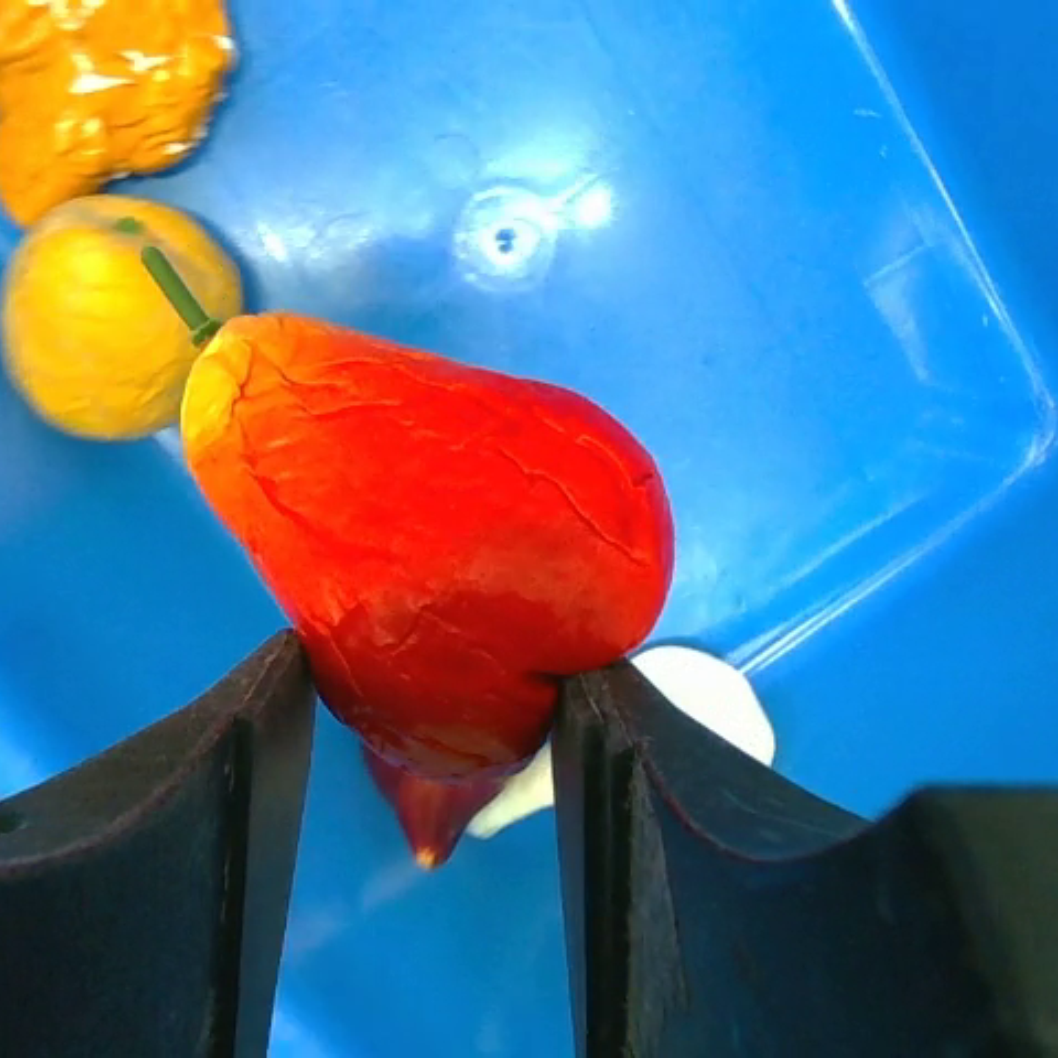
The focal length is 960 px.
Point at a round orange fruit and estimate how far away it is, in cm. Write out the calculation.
Position in the image: (93, 336)
Opposite edges: (46, 420), (170, 207)
Size in the image = sqrt((170 - 46)**2 + (420 - 207)**2) = 246 px
True size ~ 6.3 cm
Depth = focal length * true size / size in the image = 960 * 6.3 / 246 = 24.6 cm
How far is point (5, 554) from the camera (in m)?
0.205
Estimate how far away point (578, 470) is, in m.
0.122
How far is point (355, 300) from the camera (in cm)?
28.2
